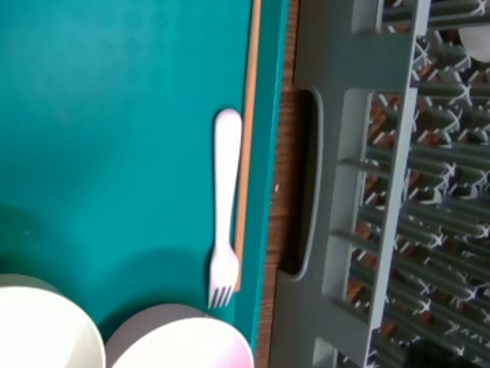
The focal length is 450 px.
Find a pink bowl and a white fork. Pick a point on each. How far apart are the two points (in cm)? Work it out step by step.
Pink bowl: at (179, 359), depth ≈ 36.1 cm
White fork: at (227, 121), depth ≈ 31.9 cm
Difference across the image ≈ 18.9 cm
Depth difference = 36.1 - 31.9 = 4.2 cm
Distance = √(difference across the image² + depth difference²) = √(18.9² + 4.2²) = 19.4 cm
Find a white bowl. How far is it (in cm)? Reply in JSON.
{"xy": [36, 335], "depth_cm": 30.2}
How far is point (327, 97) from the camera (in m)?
0.32
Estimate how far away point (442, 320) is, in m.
0.44
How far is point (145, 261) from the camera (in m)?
0.33
